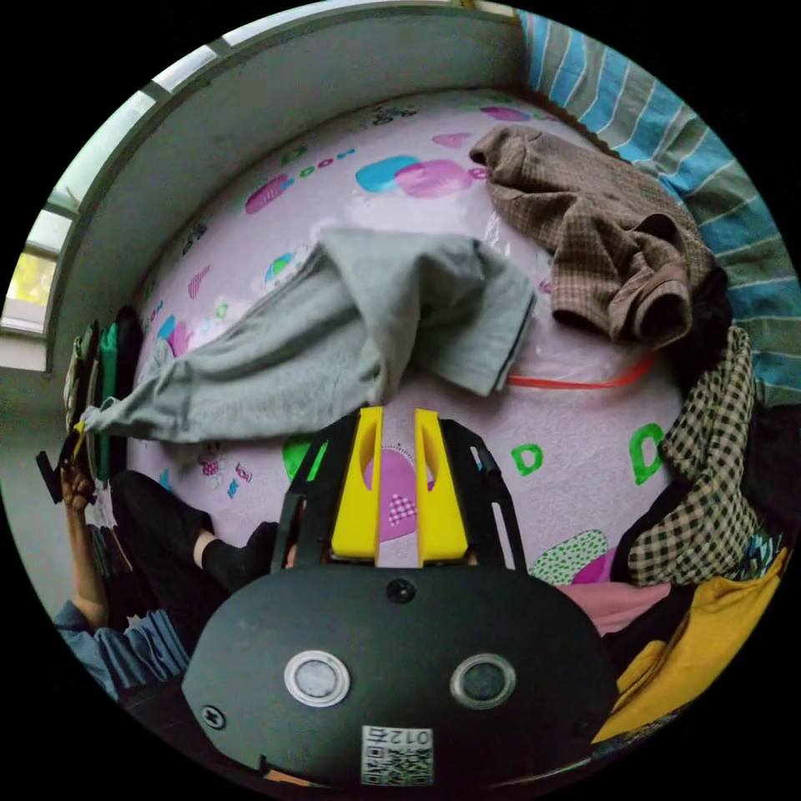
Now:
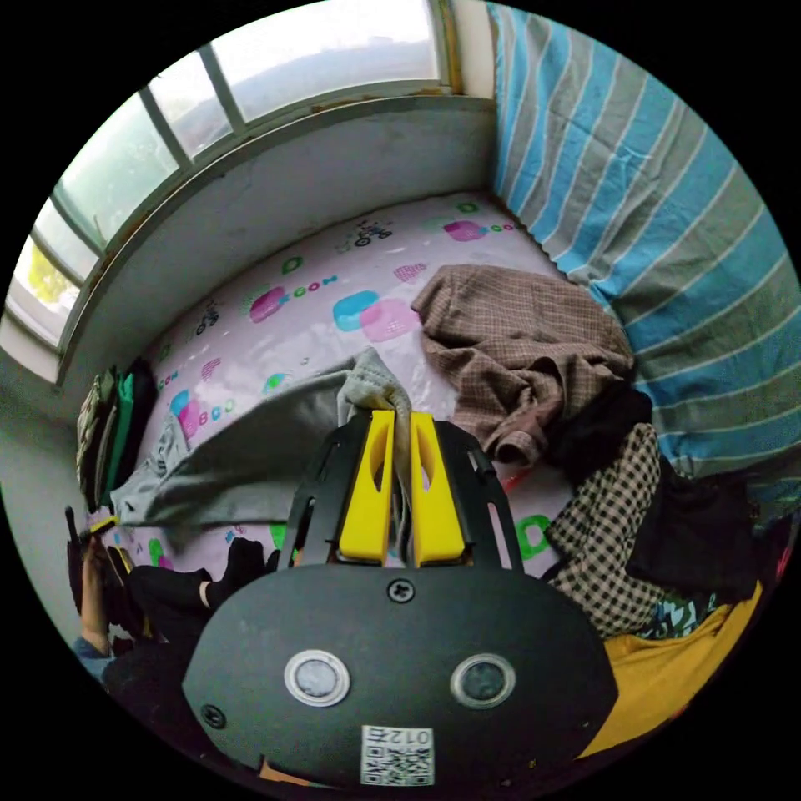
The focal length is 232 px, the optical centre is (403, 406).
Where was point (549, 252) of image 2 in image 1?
[607, 141]
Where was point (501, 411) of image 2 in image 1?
[615, 276]
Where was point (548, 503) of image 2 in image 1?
[661, 410]
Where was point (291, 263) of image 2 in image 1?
[293, 153]
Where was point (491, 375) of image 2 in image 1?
[601, 225]
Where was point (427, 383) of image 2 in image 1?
[507, 242]
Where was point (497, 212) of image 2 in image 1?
[535, 107]
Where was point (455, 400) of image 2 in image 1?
[549, 263]
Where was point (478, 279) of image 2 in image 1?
[546, 139]
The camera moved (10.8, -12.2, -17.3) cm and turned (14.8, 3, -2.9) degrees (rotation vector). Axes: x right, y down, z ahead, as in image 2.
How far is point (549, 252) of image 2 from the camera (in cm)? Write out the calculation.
Same point in image 1: (607, 141)
Lens distortion: too large to triangulate
Depth ≈ 56.2 cm
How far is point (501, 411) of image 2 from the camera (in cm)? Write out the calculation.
Same point in image 1: (615, 276)
Lens distortion: too large to triangulate
Depth ≈ 45.5 cm
